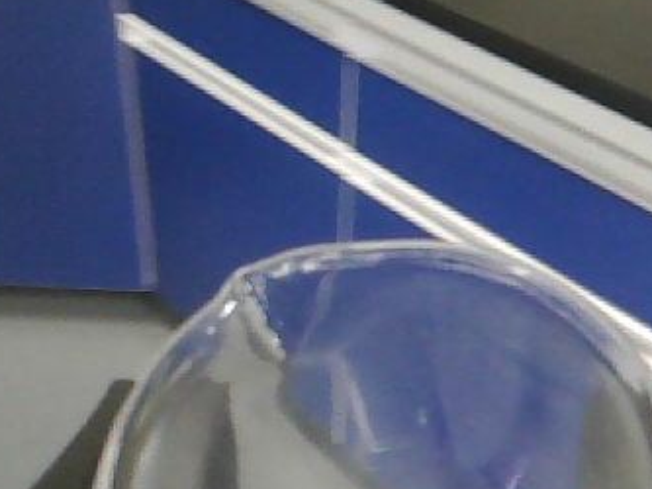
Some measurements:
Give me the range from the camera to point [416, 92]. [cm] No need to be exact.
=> 90
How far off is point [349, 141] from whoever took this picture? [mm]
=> 1014
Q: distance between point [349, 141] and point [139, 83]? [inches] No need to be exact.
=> 15
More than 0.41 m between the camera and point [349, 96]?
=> Yes
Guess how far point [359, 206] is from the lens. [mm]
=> 1047
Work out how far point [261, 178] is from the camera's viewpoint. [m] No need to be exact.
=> 1.17
